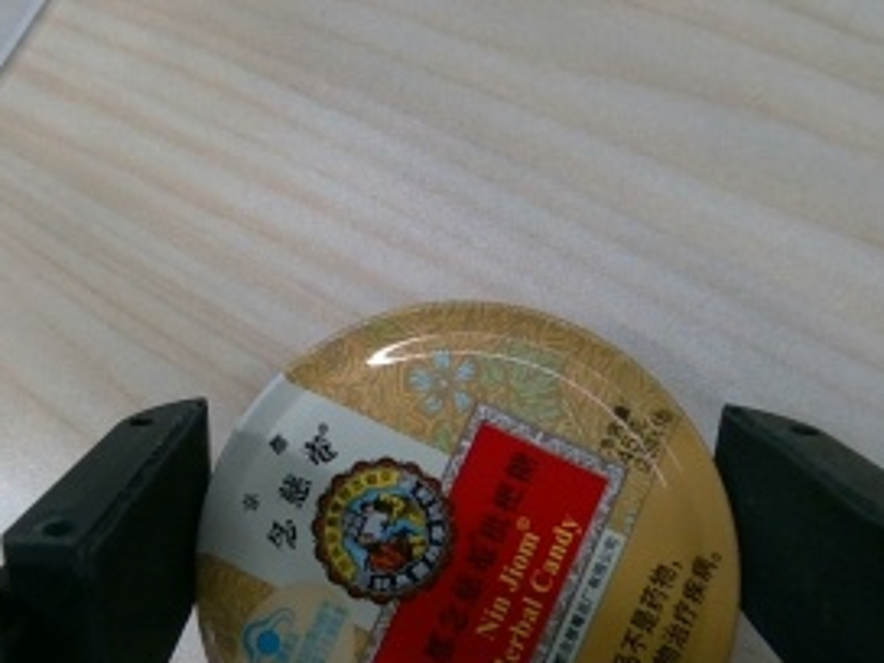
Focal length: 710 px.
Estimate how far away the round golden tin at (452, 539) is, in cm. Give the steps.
True size ≈ 5.8 cm
Endpoints: (203, 537), (732, 543)
Size in pixels = sqrt((732 - 203)^2 + (543 - 537)^2) = 529 px
Depth = focal length * true size / size in pixels = 710 * 5.8 / 529 = 7.8 cm
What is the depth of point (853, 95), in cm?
11.9
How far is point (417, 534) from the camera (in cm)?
7.7
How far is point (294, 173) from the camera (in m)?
0.122
